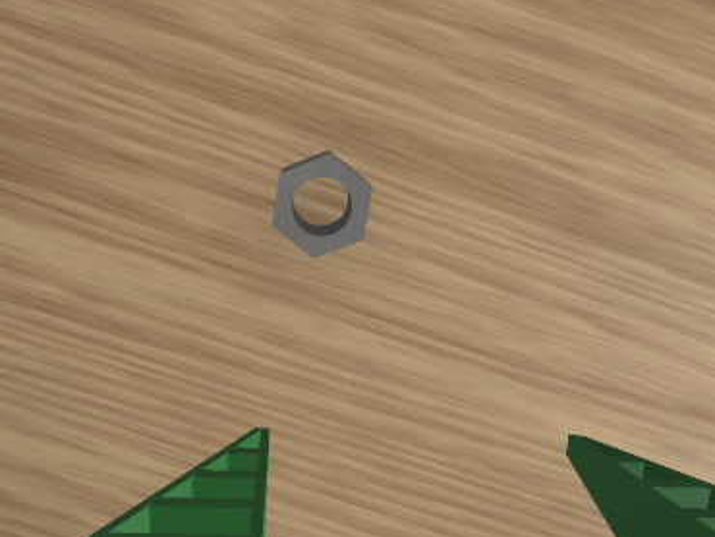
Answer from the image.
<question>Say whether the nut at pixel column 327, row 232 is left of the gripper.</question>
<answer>Yes</answer>
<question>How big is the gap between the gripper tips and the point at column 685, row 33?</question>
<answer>About 20.8 cm</answer>
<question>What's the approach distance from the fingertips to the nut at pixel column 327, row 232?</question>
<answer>About 10.7 cm</answer>
